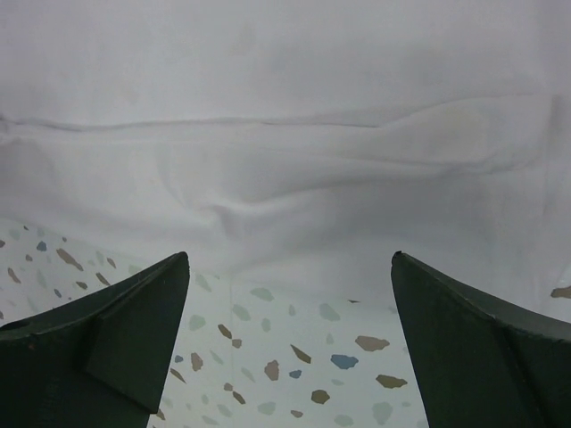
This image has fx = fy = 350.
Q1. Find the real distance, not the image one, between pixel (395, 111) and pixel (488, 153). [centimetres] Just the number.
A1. 4.7

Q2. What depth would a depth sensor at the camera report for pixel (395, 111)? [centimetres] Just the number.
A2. 16.9

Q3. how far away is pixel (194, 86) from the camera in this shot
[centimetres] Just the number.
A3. 20.3

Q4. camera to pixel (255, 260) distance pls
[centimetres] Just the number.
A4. 23.2

